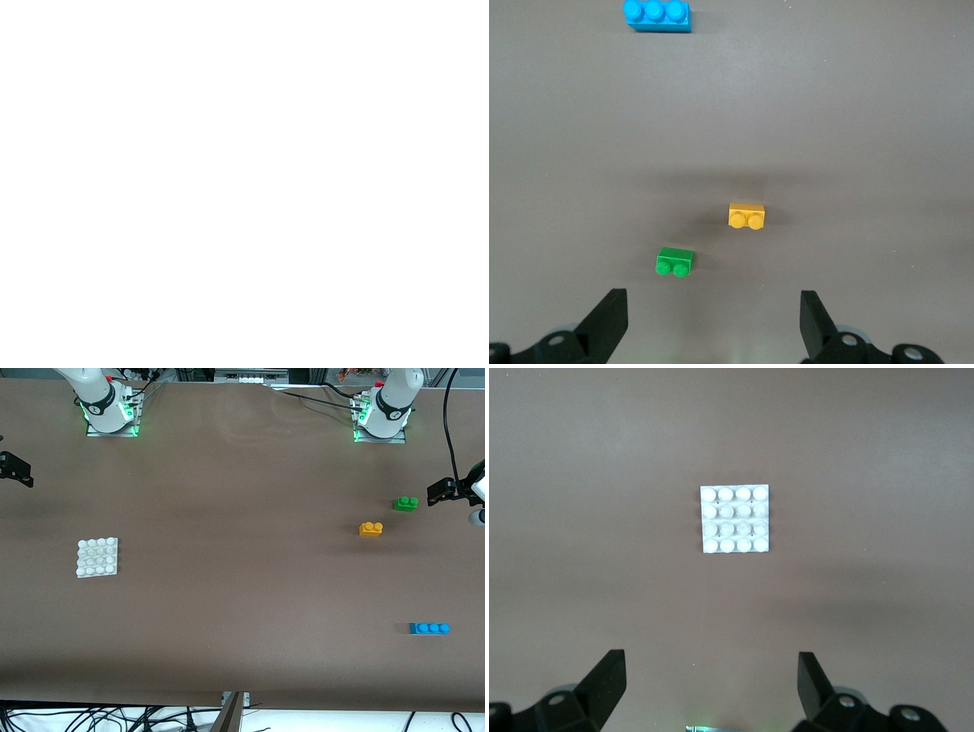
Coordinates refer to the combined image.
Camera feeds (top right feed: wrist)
The camera sees the green brick at column 675, row 261 at a depth of 537 millimeters.
Relative to the gripper, the green brick at column 675, row 261 is on the left.
